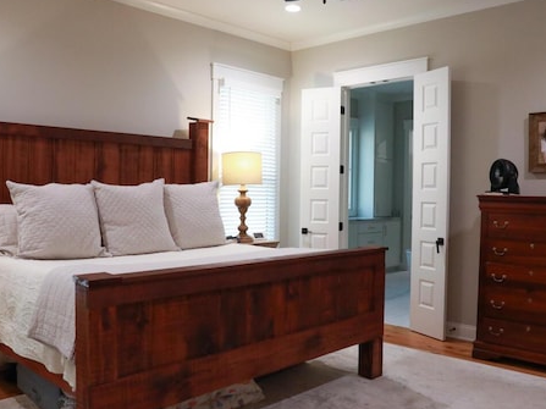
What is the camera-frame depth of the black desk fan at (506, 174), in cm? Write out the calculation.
Edge pixels: (503, 158), (503, 193)
True size parallel to the image plane: about 27.2 cm
Size in pixels = 193 - 158 = 35 px
Focal length: about 510 px
Depth = focal length * true size / size in pixels = 510 * 27.2 / 35 = 396.3 cm
